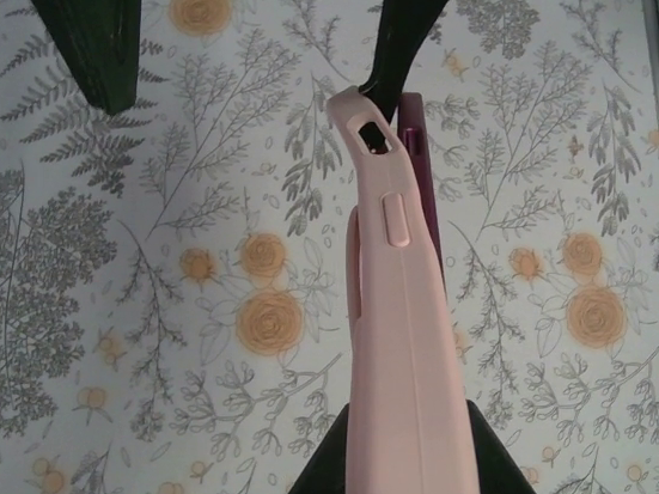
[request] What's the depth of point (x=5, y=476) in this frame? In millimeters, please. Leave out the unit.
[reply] 307
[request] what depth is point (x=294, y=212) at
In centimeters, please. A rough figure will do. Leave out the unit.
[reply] 33
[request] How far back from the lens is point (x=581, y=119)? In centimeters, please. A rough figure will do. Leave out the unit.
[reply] 34
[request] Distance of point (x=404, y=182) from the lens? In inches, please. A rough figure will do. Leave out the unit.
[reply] 4
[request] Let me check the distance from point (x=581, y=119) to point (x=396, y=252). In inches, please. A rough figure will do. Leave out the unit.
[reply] 12
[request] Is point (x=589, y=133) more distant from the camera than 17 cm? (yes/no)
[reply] yes
